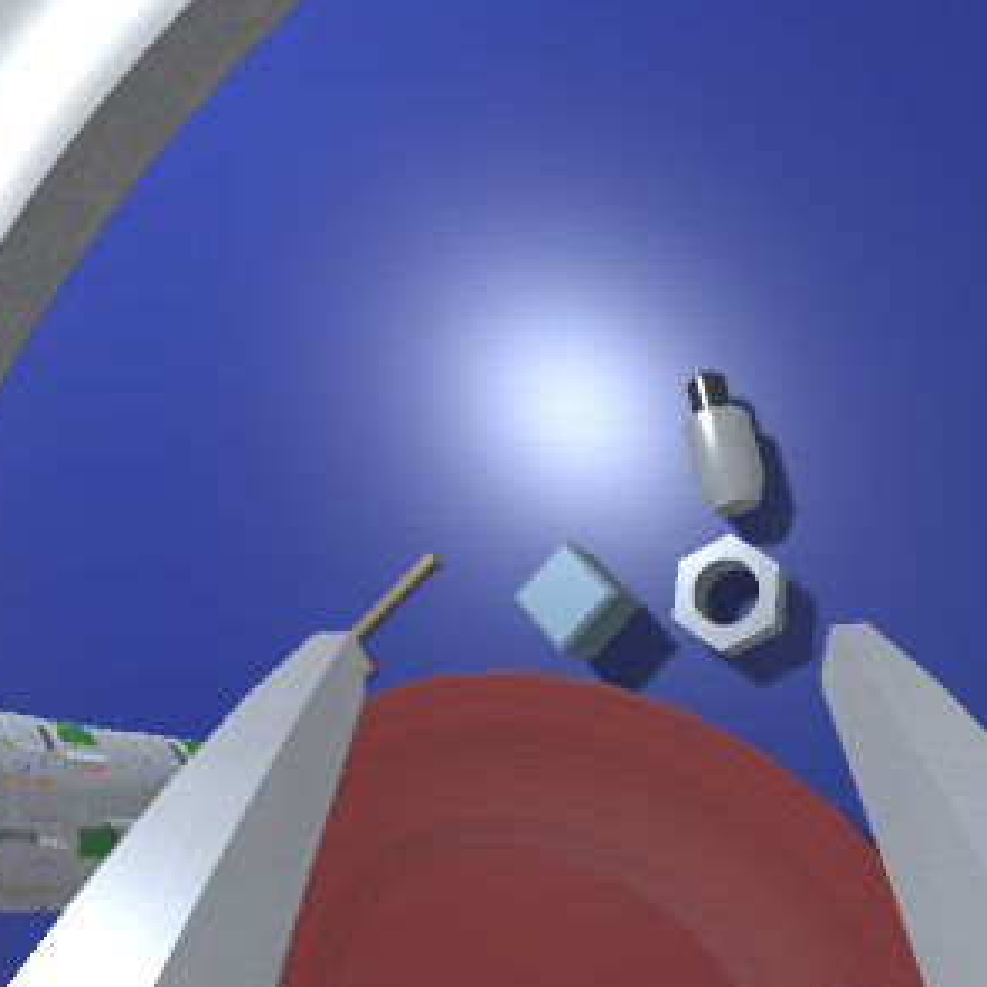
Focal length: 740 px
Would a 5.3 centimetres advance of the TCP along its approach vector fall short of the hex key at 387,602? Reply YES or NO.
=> YES.
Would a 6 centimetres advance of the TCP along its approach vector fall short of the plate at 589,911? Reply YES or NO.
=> NO.
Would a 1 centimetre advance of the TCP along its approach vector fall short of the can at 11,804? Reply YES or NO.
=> YES.
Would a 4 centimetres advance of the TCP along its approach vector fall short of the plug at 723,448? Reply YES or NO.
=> YES.
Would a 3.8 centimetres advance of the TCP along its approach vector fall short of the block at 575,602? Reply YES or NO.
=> YES.
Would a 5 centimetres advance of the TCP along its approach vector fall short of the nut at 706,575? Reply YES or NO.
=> YES.
